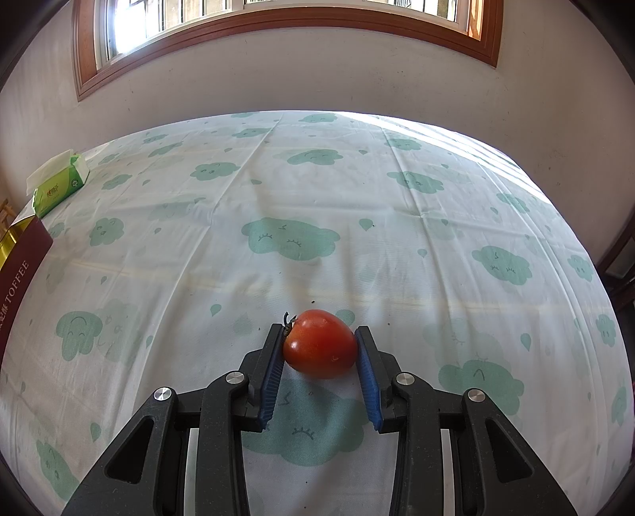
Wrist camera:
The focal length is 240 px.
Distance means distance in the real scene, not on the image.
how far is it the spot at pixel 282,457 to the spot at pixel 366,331 The distance is about 74 millimetres.
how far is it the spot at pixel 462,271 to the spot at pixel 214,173 The distance is about 268 millimetres.
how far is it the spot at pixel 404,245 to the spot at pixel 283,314 The distance is about 104 millimetres.
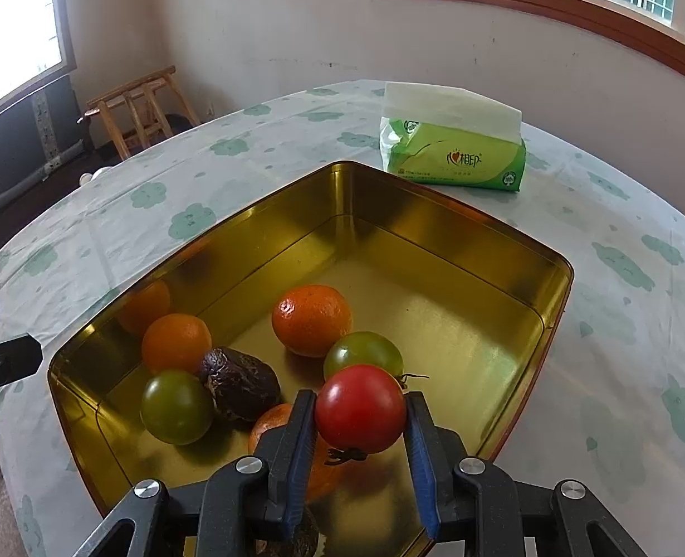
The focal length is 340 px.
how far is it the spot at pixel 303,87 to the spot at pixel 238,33 The distance is about 572 millimetres.
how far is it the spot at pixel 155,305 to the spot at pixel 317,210 The distance is about 132 millimetres.
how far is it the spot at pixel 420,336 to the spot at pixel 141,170 The distance is about 413 millimetres.
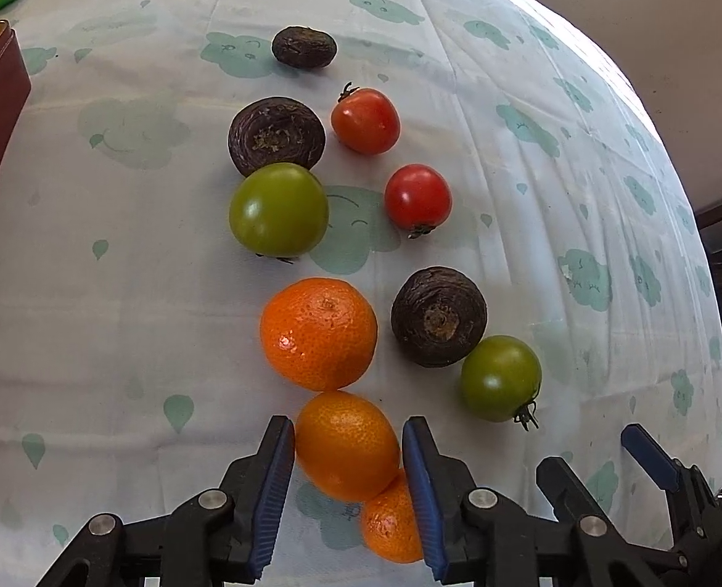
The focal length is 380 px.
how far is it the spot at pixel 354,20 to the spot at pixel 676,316 The distance is about 395 millimetres.
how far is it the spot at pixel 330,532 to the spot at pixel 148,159 The distance is about 178 millimetres.
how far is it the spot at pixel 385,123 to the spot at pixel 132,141 The distance is about 120 millimetres.
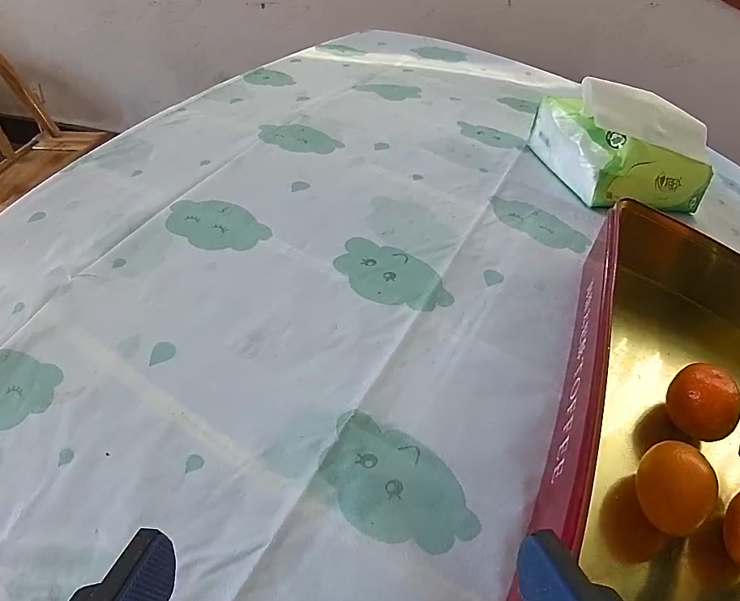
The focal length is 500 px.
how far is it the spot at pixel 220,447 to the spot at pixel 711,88 The distance is about 894 millimetres.
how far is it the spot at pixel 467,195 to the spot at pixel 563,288 The distance is about 96 millimetres.
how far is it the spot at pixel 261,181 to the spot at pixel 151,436 The distance is about 195 millimetres.
